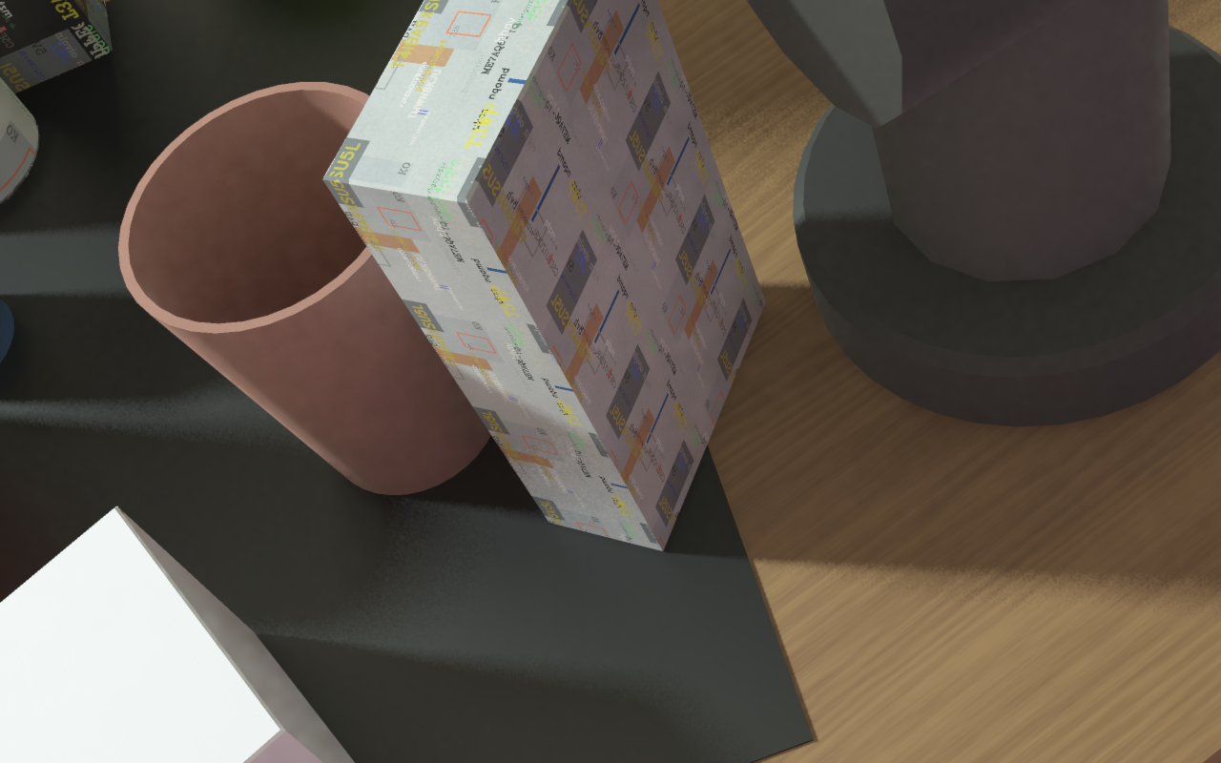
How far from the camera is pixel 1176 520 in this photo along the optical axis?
465 millimetres

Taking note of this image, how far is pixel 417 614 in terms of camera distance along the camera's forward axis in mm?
516

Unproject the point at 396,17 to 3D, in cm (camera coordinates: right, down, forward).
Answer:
(-8.3, -14.2, 66.3)

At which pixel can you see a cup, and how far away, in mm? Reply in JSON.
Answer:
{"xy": [269, 251], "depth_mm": 524}

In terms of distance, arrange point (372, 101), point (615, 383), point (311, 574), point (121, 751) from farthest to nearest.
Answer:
1. point (311, 574)
2. point (615, 383)
3. point (121, 751)
4. point (372, 101)

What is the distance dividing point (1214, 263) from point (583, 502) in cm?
18.7

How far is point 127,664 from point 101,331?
0.706 feet

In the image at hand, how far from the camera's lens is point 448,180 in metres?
0.372

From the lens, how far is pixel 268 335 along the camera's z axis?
1.462 ft

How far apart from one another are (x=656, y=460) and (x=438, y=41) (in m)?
0.145

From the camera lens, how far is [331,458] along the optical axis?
0.522 metres

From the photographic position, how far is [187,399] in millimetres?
588

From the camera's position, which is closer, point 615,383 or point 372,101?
point 372,101

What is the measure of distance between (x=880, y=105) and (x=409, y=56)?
0.358 ft

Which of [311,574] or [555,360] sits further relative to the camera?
[311,574]

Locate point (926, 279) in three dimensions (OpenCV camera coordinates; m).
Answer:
(0.090, -0.029, 0.487)

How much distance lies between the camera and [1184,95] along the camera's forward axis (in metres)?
0.497

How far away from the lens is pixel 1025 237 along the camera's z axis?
0.462 m
